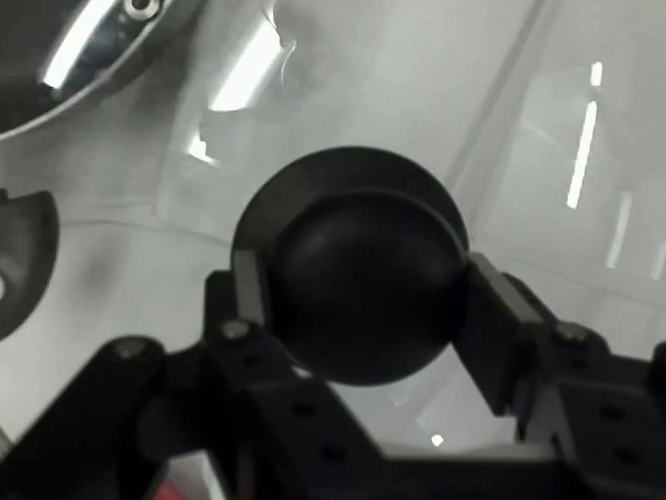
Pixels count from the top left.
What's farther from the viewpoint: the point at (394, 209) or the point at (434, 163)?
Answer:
point at (434, 163)
